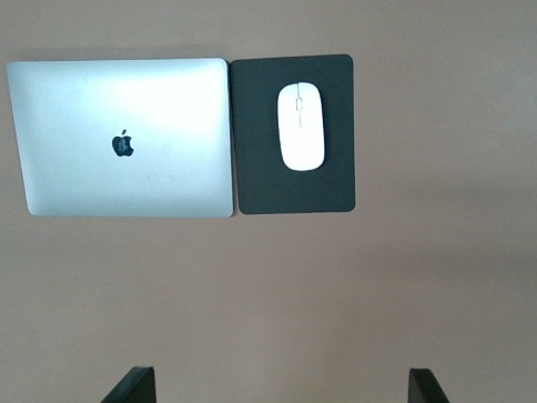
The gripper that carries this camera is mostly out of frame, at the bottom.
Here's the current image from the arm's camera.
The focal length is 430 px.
Along the approach direction, how far must the gripper still advance to reach the mouse? Report lengths in m. Tell me briefly.
=> Looks like 0.421 meters.
Give the up/down error between the gripper's forward axis and the mouse, measured in the wrist camera view. Report lengths in m. Tell me briefly.
=> The mouse is 0.154 meters up.
